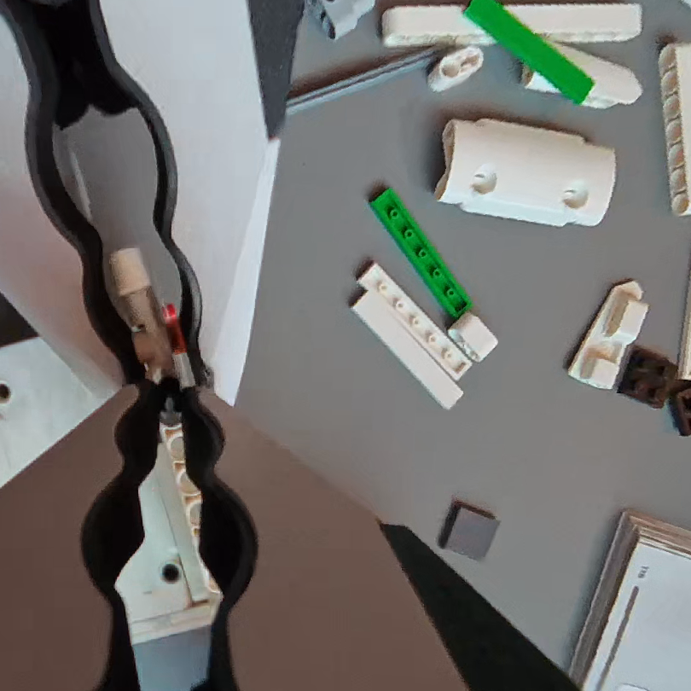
Depth to pixel (580, 13), please.
a) 59.0 cm
b) 26.8 cm
b) 26.8 cm
Nearer to camera: pixel (328, 557), or pixel (536, 304)?
a) pixel (536, 304)
b) pixel (328, 557)
b) pixel (328, 557)
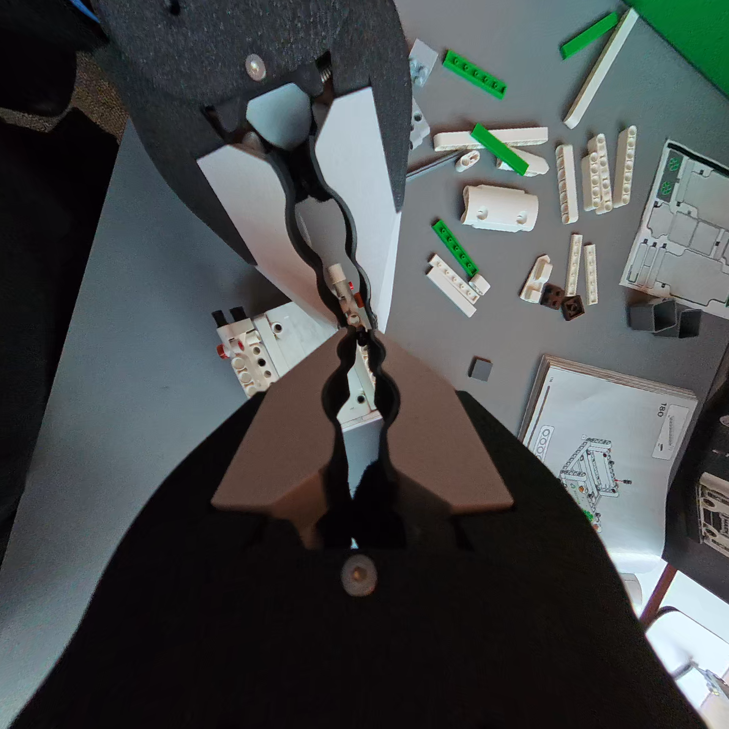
Depth to pixel (321, 289), please.
a) 39.8 cm
b) 14.4 cm
c) 23.9 cm
b) 14.4 cm
Nearer to camera: pixel (236, 706), or pixel (474, 261)?
a) pixel (474, 261)
b) pixel (236, 706)
b) pixel (236, 706)
